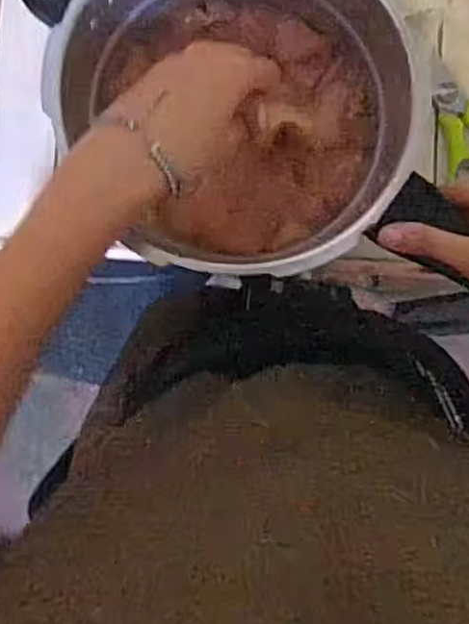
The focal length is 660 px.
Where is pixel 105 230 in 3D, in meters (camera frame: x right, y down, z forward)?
(-0.061, -0.042, 0.309)

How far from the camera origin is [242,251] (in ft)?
1.53

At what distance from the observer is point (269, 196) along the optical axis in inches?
18.29

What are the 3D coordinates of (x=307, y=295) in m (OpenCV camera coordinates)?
(0.055, -0.018, 0.504)

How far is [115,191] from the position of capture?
30.2cm

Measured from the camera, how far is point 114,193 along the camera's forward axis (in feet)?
0.99

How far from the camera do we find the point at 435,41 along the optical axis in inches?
18.94

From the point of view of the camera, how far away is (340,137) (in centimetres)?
46.5

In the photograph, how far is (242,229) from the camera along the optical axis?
46.5 cm

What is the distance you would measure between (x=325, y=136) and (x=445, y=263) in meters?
0.15

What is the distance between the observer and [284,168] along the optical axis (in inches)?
18.18

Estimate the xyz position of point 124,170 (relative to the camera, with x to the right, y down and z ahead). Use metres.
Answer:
(-0.051, -0.068, 0.300)

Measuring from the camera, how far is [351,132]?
465 mm
